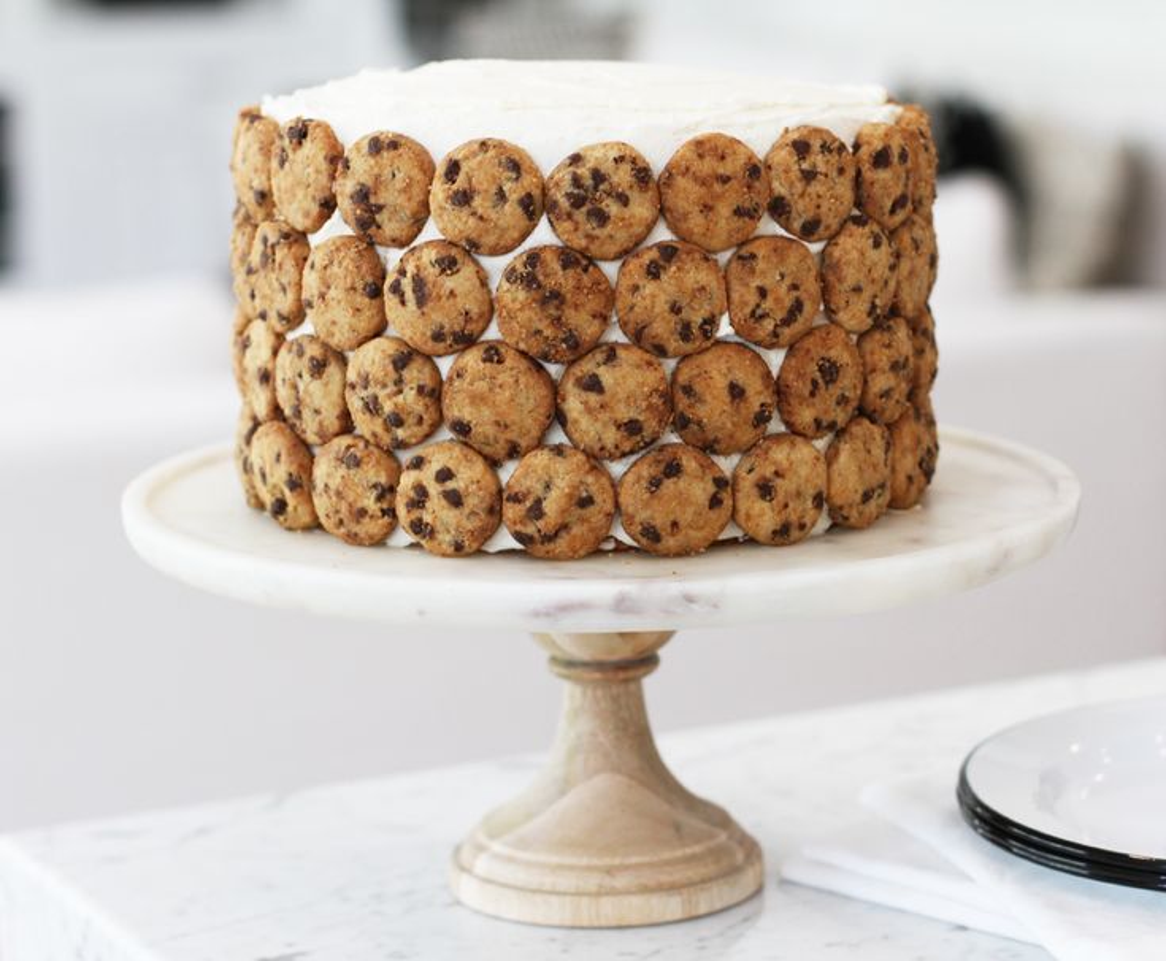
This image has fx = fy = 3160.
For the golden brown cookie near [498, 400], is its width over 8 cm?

no

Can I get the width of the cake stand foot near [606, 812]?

around 9.2 cm

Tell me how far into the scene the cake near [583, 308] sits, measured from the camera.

around 93.0 cm

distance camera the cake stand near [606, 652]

around 99.9 cm

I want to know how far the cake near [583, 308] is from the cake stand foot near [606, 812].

around 17.1 cm

